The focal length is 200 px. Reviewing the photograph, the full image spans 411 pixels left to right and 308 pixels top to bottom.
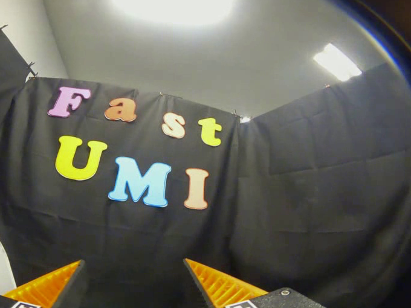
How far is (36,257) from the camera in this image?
0.666 m

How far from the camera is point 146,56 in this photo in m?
2.437

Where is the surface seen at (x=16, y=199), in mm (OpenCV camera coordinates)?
(-1092, 284, 742)

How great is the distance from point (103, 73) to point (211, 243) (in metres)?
3.131

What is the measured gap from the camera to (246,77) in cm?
267.4

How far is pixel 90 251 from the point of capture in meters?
0.840

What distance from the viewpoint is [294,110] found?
133.1 centimetres

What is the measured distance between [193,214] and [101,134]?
0.872 m

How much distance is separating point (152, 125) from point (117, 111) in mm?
303

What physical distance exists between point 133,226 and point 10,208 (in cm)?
80.9

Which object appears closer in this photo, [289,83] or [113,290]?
[113,290]

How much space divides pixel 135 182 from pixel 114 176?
13.8 cm

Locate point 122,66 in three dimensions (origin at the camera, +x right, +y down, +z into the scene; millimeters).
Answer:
(-1123, -1587, 2587)

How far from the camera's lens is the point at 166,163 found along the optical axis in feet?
4.269

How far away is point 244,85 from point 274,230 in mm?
2469

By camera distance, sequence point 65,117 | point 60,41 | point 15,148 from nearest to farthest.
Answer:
point 15,148 < point 65,117 < point 60,41

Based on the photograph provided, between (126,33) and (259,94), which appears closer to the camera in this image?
(126,33)

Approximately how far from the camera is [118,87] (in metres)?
1.503

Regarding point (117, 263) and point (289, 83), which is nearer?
point (117, 263)

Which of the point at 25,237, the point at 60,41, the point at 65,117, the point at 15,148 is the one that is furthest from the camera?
the point at 60,41

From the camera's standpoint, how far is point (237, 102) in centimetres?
315.7

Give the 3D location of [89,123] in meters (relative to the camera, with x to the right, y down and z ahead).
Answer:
(-0.794, -0.270, 1.219)

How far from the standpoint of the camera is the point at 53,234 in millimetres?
781
